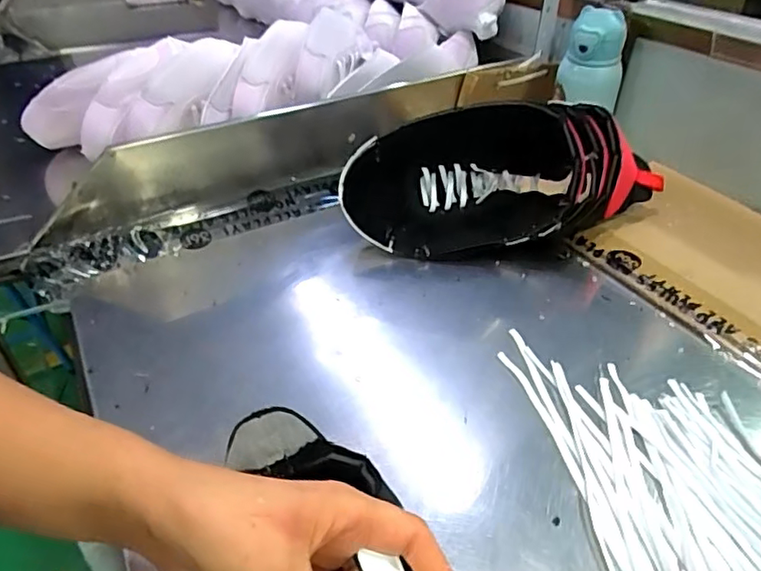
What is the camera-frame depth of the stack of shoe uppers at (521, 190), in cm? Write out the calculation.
Edge pixels: (340, 206), (632, 149)
True span parallel to the image plane ≈ 32.4 cm
Apparent span = √((632 - 340)² + (206 - 149)²) = 298 px
Focal length ≈ 570 px
Depth = focal length × true span / apparent span = 570 × 32.4 / 298 = 62.0 cm
